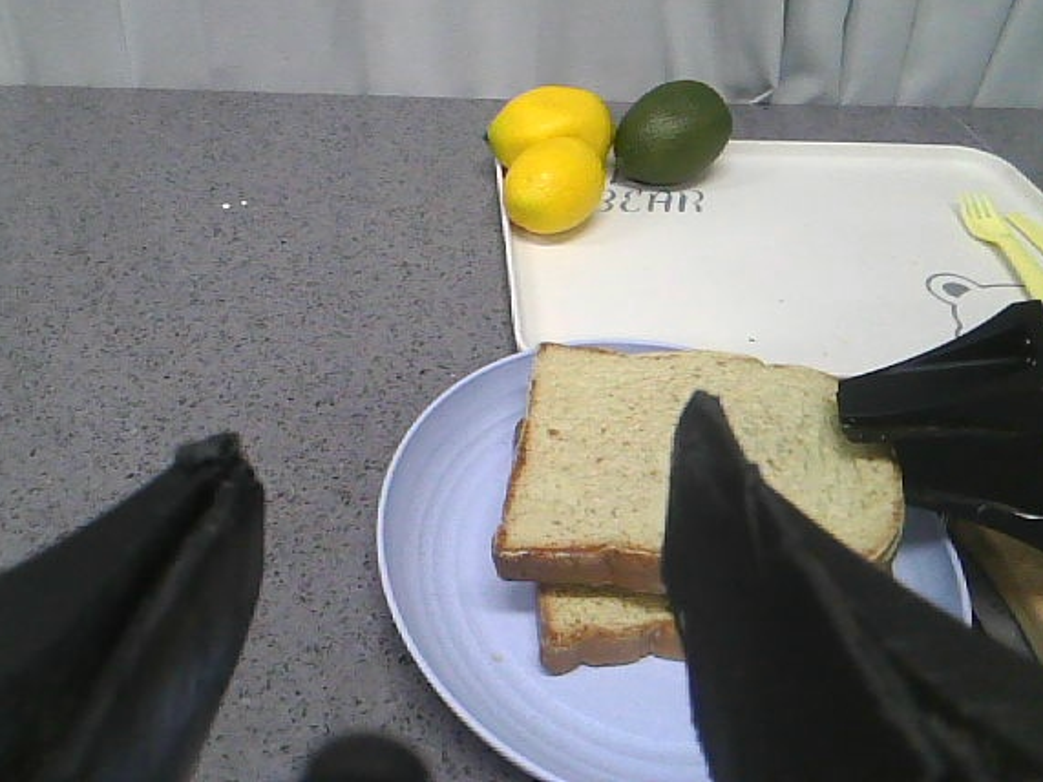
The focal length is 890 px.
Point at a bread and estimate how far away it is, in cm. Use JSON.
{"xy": [589, 625], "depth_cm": 32.2}
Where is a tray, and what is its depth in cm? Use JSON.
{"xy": [830, 256], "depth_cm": 56.6}
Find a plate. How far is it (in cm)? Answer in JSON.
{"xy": [614, 722], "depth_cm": 31.7}
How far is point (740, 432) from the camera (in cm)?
35.2
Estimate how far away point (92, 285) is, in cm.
51.0
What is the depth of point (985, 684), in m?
0.068
